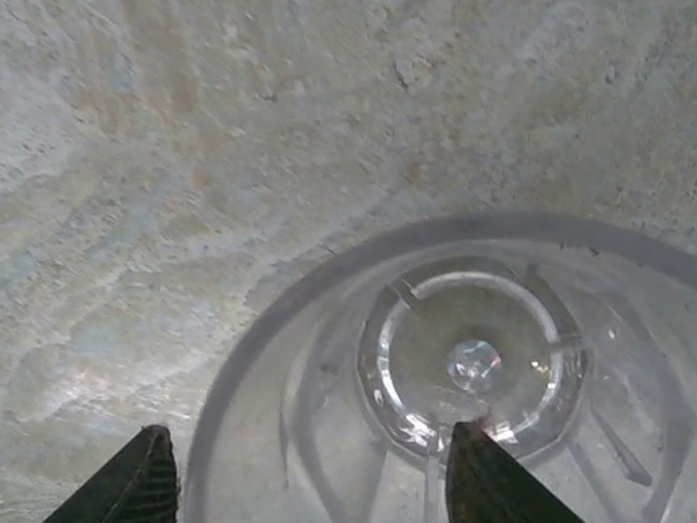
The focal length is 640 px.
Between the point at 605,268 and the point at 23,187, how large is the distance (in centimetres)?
16.0

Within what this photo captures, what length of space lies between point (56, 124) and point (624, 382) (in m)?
0.167

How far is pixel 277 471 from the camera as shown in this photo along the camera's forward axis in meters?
0.180

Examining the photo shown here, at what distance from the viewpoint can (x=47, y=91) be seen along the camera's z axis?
0.173 m

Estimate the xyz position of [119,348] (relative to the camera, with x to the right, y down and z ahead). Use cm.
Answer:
(-6.6, 2.5, 18.1)

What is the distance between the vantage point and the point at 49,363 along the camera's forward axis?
0.184 meters

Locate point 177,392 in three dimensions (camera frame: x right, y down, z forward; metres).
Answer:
(-0.049, 0.037, 0.180)

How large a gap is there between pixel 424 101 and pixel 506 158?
0.025 m

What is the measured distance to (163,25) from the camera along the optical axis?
0.167 meters

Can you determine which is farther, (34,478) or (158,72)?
(34,478)

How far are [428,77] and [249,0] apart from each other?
0.051 metres

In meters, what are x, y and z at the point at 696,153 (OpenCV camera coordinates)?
(0.082, -0.026, 0.155)

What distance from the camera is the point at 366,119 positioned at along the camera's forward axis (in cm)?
16.4

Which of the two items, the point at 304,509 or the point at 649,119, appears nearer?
the point at 649,119

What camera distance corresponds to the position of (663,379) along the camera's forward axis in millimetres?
164

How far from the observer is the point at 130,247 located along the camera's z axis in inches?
6.93

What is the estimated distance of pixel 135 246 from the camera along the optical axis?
0.577 ft

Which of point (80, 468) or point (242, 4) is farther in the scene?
point (80, 468)

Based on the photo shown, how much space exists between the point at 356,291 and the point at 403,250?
0.65 inches

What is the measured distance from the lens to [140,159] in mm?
172
